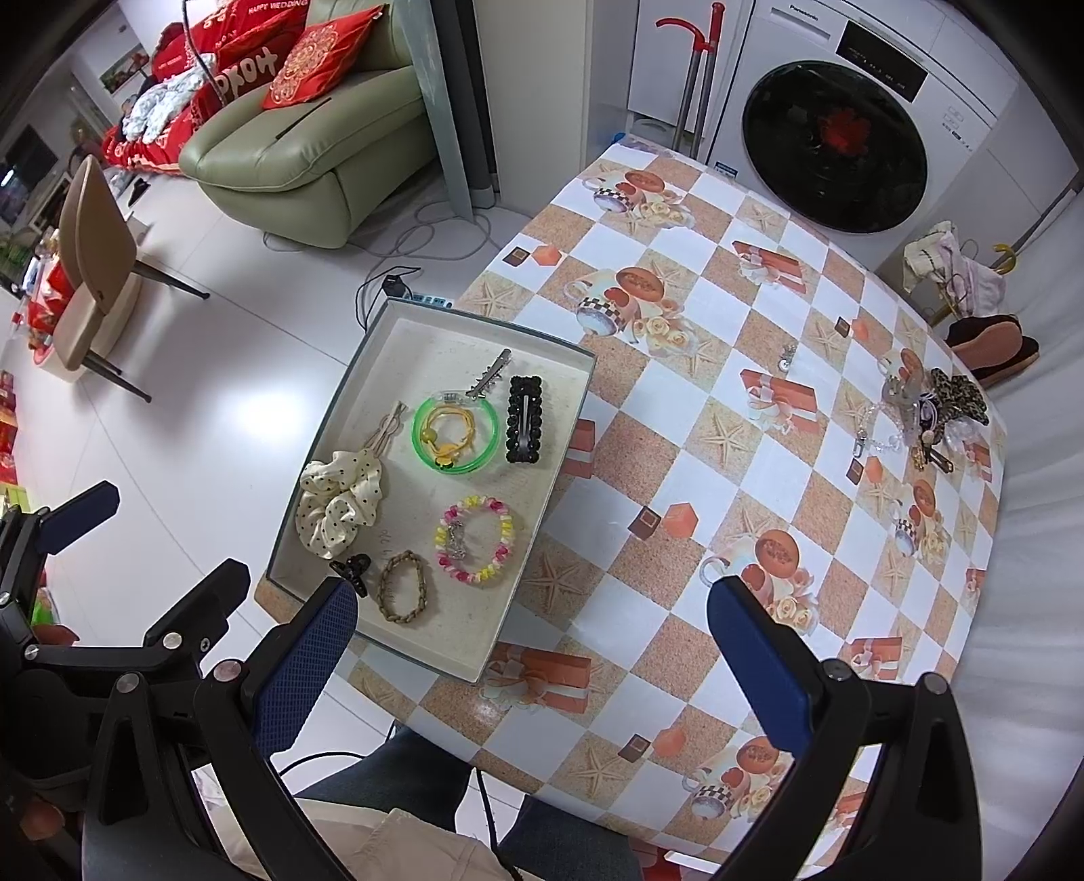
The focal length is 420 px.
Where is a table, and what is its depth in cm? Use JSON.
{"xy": [678, 475], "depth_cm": 35.0}
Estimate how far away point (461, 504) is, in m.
0.341
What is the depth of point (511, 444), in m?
0.351
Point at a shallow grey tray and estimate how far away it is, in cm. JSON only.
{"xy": [380, 326], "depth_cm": 37.0}
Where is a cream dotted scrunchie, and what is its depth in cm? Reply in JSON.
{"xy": [339, 505], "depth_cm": 31.6}
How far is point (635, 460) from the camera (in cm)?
35.5
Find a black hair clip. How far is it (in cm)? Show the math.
Location: (526, 419)
Edges: (522, 463), (526, 375)
Size in the image = √((526 − 522)² + (463 − 375)²) = 88 px
Real size ≈ 8.0 cm
Depth = focal length × real size ÷ size in the image = 420 × 8.0 ÷ 88 = 38.2 cm
